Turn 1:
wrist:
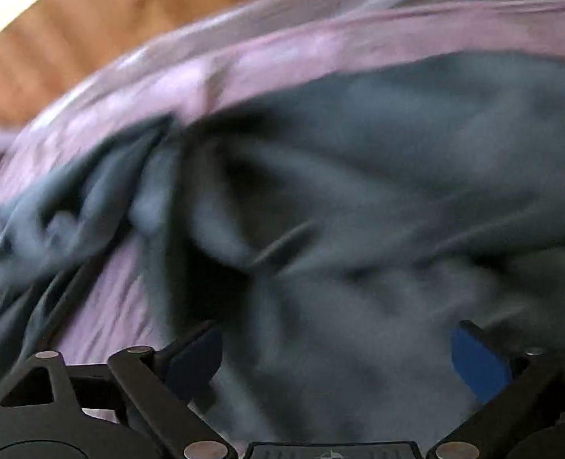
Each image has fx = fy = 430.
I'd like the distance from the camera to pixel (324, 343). Depth: 8.8 inches.
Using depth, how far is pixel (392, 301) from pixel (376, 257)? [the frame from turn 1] Straight line: 1.3 inches.
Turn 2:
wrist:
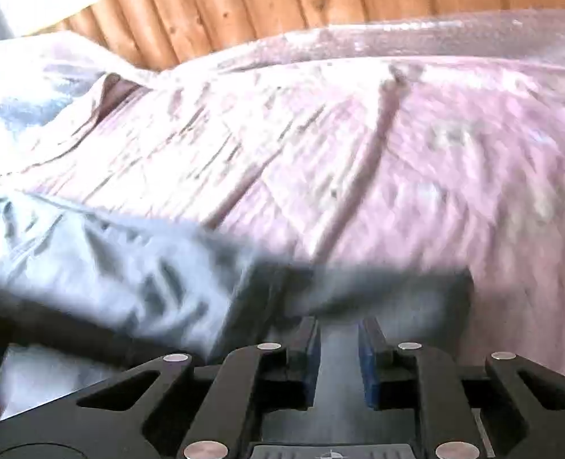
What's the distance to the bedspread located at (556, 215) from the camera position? 9.9 inches, roughly.
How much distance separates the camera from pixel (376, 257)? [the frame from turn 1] The camera is 9.6 inches from pixel (376, 257).
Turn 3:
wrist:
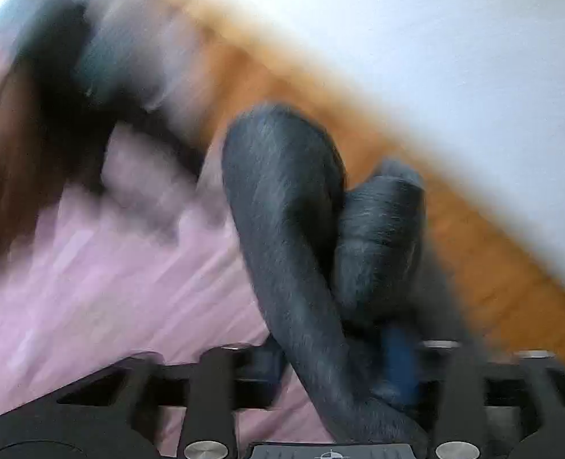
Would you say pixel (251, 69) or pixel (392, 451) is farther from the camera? It's pixel (251, 69).
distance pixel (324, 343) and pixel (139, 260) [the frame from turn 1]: Looks like 7.5 inches.
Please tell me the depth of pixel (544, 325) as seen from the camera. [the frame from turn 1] Depth: 6.9 inches.
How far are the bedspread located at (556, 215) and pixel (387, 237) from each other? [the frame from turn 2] approx 4.9 inches
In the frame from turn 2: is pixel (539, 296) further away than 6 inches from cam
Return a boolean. True
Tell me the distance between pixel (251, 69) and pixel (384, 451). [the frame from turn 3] Somewhere around 24.7 inches.
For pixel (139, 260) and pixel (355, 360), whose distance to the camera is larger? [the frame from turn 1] Pixel (139, 260), by depth.
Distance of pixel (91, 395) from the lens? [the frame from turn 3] About 3.0 inches from the camera.
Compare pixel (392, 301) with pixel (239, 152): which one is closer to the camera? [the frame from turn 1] Pixel (392, 301) sits closer.
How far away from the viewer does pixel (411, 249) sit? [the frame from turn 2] 10.9 inches.
